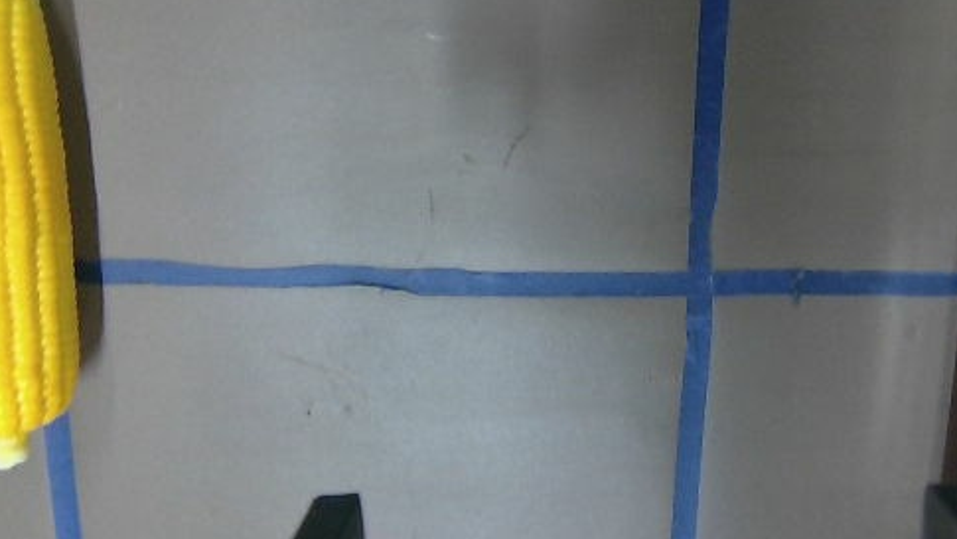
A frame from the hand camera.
Input: Would the gripper have to move left or right to meet the corn near x=0, y=241?
Output: Left.
Input: how much further forward from the jaw tips to the corn near x=0, y=241
Output: 13.5 cm.
